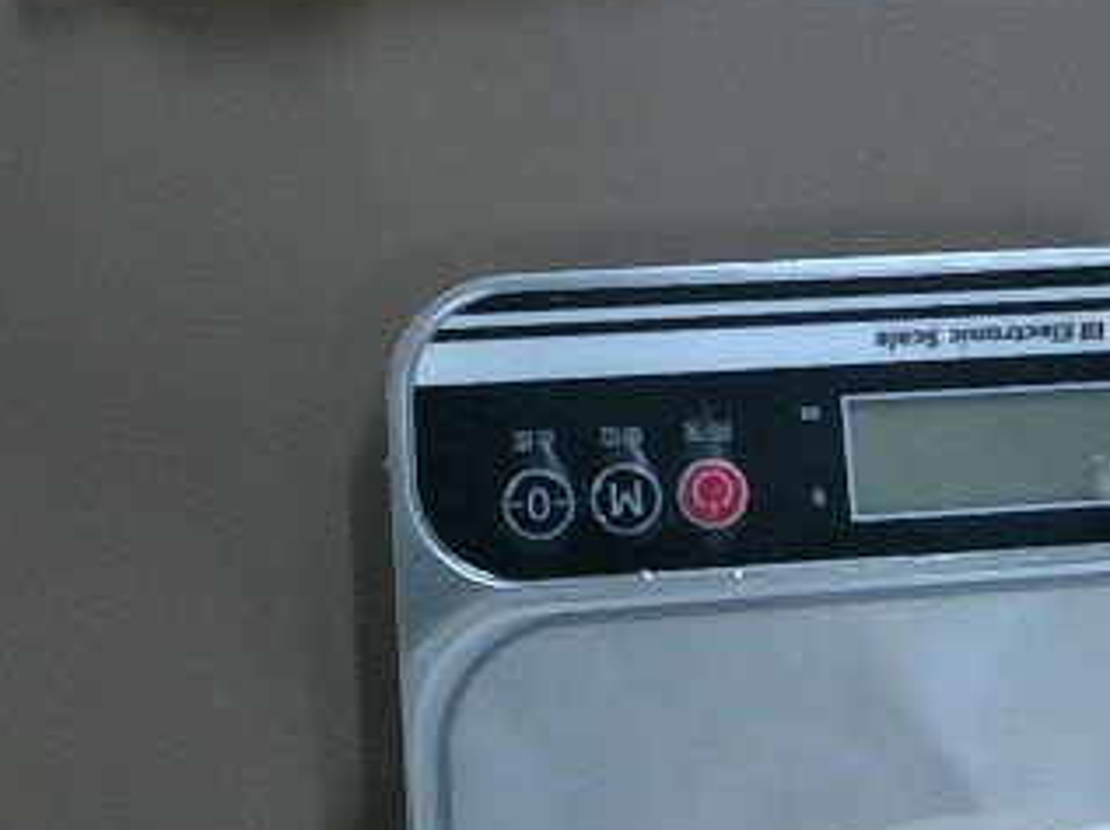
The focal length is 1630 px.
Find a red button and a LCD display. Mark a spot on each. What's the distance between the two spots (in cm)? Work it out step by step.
Red button: at (712, 485), depth ~ 26.9 cm
LCD display: at (1062, 446), depth ~ 27.8 cm
Offset across the image ~ 6.0 cm
Depth offset = 27.8 - 26.9 = 0.9 cm
Straight-line distance = sqrt(offset across the image**2 + depth offset**2) = sqrt(6.0**2 + 0.9**2) = 6.1 cm
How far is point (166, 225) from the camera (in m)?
0.285
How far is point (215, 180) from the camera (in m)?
0.287
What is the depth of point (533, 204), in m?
0.294
